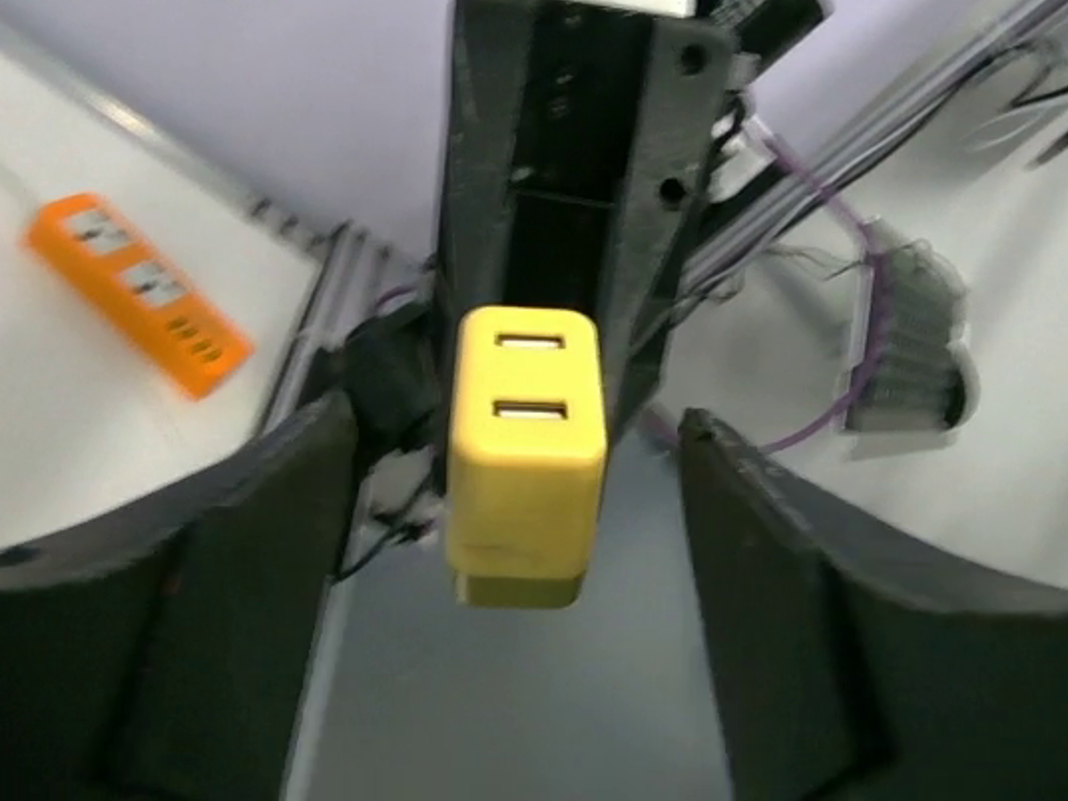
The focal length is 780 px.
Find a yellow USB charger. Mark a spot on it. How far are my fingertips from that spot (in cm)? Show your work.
Where the fingertips would meet: at (516, 420), depth ≈ 14.9 cm
Yellow USB charger: at (531, 427), depth ≈ 12.8 cm
Ahead = object depth - fingertip depth = 12.8 - 14.9 = -2.1 cm
Right of the fingertips ≈ 0.3 cm
Down from the fingertips ≈ -0.1 cm
Straight-line distance = sqrt(ahead^2 + right^2 + down^2) = sqrt((-2.1)^2 + 0.3^2 + (-0.1)^2) = 2.1 cm
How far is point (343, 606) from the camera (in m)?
0.514
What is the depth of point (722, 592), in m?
0.112
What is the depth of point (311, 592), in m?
0.123
